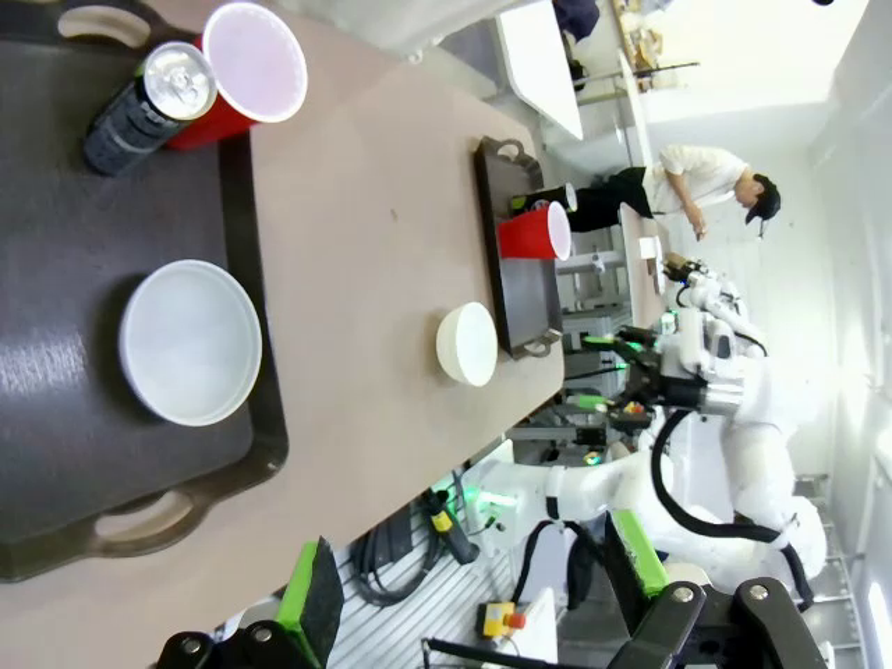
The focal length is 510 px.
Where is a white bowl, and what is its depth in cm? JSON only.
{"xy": [190, 344], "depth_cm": 36.1}
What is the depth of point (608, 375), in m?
2.738
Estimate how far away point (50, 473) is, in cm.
26.3
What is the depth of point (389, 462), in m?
0.604
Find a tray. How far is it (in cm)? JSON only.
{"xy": [88, 459], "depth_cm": 29.0}
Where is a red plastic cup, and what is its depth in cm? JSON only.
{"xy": [537, 233], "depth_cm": 80.0}
